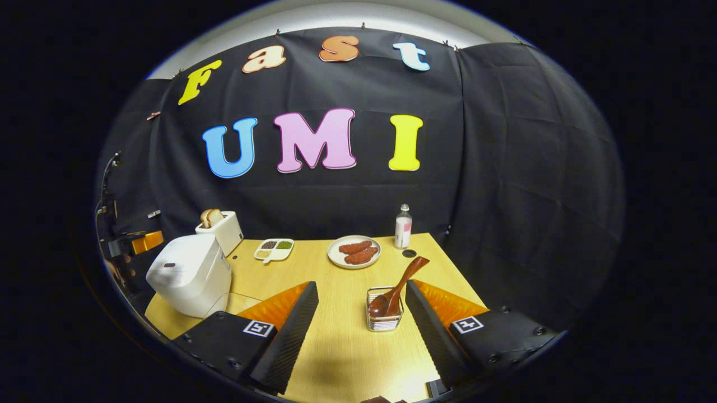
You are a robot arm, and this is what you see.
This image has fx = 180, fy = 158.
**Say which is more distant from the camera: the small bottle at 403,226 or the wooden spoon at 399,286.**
The small bottle

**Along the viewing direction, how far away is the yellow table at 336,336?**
31.1 cm

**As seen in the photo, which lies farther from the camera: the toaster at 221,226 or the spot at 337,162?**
The spot at 337,162

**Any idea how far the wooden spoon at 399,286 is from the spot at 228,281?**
52.2 cm

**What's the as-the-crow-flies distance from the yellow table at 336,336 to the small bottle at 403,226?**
47.8 cm

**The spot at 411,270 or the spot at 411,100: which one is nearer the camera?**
The spot at 411,270

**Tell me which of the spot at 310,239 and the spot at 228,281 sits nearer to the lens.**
The spot at 228,281

